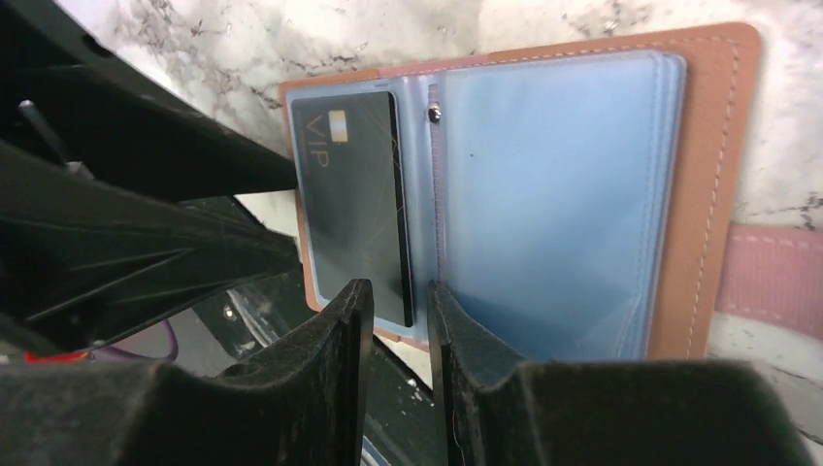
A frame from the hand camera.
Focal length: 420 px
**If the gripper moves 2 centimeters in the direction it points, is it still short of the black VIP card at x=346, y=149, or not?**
yes

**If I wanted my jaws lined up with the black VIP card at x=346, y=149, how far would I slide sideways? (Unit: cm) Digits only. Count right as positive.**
-1.9

